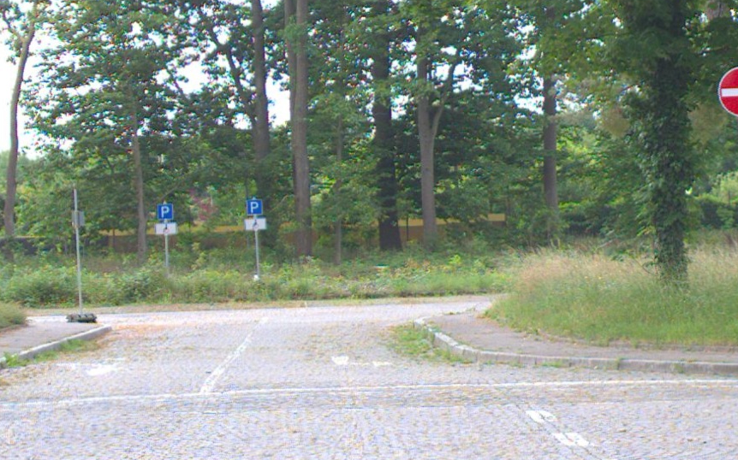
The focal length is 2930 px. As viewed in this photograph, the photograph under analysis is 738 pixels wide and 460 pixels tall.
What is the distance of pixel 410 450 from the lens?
2039 centimetres

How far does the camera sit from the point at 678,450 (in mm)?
19634

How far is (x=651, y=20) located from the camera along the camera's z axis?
4014 centimetres

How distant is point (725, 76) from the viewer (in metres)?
40.5

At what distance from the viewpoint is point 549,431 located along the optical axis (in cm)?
2243

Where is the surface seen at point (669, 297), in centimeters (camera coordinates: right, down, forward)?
(389, 88, 3801)

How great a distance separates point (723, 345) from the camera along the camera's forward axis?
115ft

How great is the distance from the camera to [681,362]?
110 feet

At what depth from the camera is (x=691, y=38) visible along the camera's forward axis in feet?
130

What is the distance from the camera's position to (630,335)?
1489 inches

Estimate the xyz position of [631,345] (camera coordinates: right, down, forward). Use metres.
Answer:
(3.35, 1.45, 37.32)
